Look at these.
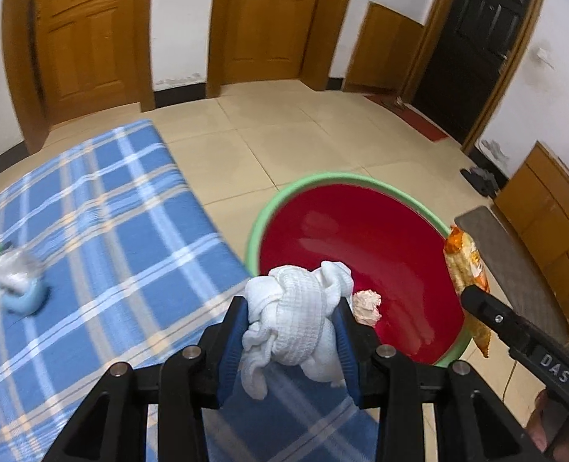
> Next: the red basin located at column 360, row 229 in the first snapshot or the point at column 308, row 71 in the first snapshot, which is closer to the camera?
The red basin located at column 360, row 229 in the first snapshot.
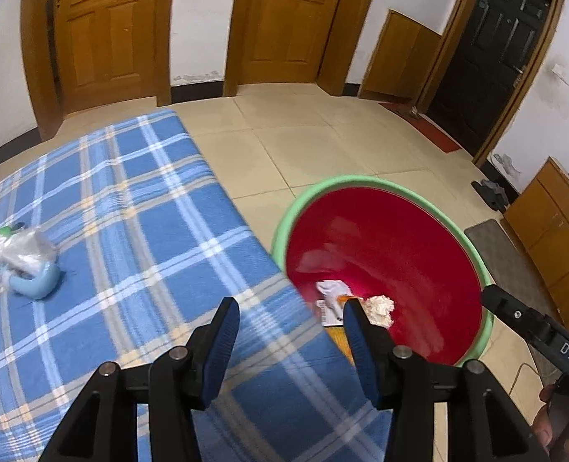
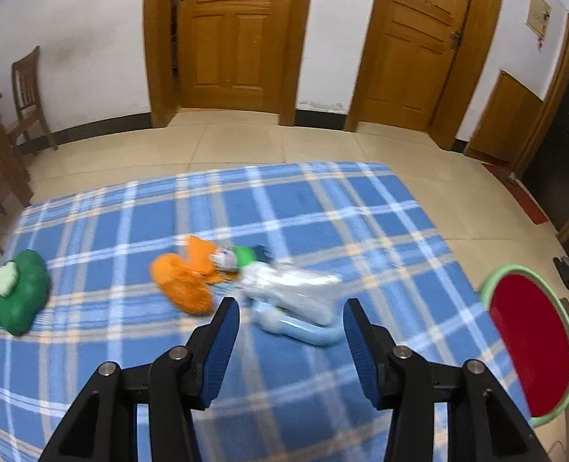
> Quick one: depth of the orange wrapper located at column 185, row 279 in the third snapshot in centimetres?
17.4 centimeters from the camera.
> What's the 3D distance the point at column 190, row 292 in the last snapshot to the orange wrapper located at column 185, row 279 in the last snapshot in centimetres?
~1.1 centimeters
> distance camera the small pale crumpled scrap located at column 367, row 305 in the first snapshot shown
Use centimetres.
Looks like 39.9 centimeters.
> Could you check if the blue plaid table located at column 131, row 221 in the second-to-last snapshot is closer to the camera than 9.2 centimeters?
No.
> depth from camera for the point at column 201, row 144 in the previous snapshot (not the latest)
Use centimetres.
About 117.4 centimeters.
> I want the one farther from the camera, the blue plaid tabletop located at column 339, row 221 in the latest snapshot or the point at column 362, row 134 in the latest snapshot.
Looks like the point at column 362, row 134 in the latest snapshot.
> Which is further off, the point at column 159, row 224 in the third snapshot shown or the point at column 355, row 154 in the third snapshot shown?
The point at column 355, row 154 in the third snapshot shown, it's more distant.
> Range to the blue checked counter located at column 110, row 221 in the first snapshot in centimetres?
Approximately 18.6 centimeters.
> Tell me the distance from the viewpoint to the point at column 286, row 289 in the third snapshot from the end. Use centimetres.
Roughly 10.3 centimeters from the viewpoint.
